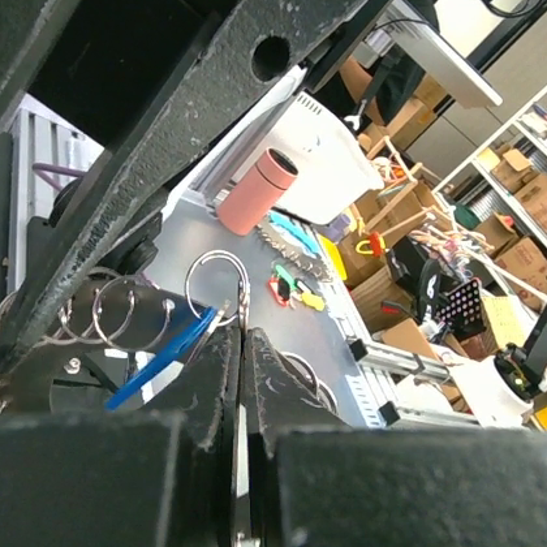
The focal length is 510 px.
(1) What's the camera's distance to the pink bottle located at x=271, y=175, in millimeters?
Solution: From the lens, the pink bottle located at x=271, y=175 is about 749 millimeters away.
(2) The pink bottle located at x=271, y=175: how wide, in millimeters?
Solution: Edge to edge, the pink bottle located at x=271, y=175 spans 64 millimeters.
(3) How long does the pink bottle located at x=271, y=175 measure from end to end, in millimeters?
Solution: At its longest, the pink bottle located at x=271, y=175 measures roughly 143 millimeters.
